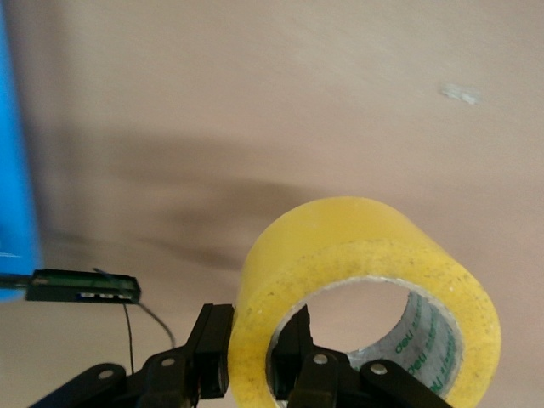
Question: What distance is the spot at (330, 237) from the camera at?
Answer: 11.5 cm

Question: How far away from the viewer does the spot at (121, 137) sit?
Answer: 24.1 cm

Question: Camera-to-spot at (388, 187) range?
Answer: 26.0 cm

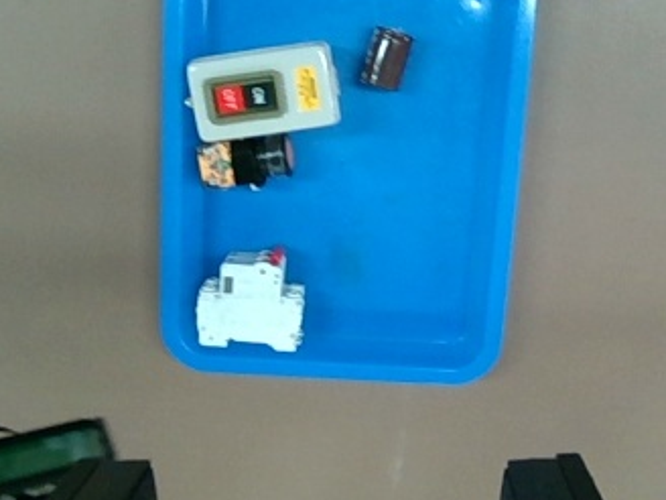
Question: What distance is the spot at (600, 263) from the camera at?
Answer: 62.0 cm

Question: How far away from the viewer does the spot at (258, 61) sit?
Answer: 53.7 cm

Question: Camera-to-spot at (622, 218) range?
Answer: 61.0 cm

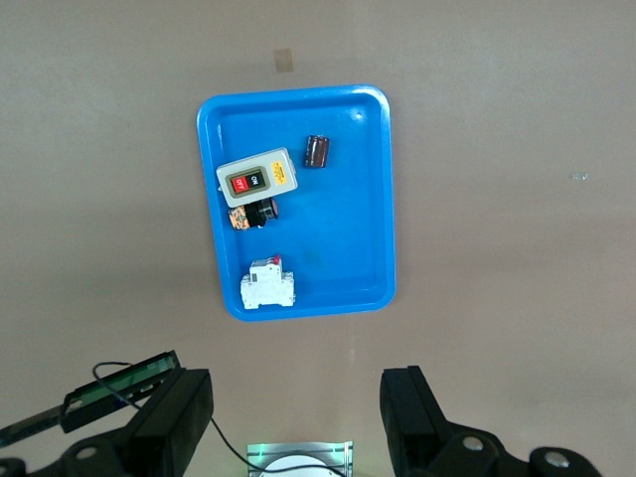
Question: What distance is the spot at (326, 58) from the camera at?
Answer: 52.8 cm

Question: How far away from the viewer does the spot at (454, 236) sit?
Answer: 60.5 cm

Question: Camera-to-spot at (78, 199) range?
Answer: 56.4 cm

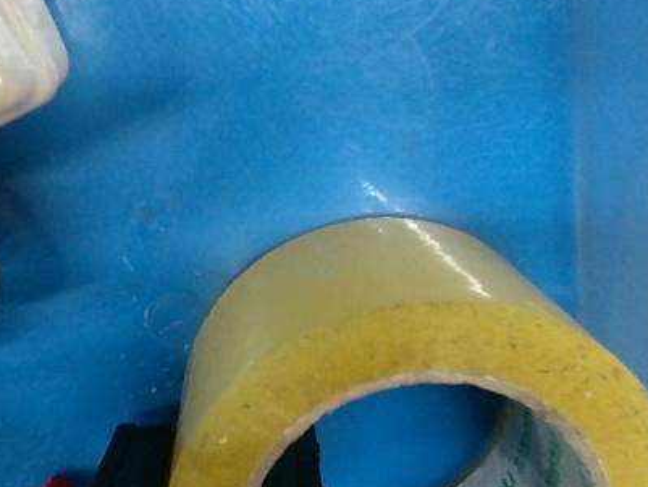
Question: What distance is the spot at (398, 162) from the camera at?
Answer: 15.4 cm

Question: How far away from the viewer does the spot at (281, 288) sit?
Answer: 13.5 cm

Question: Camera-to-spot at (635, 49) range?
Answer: 14.1 cm

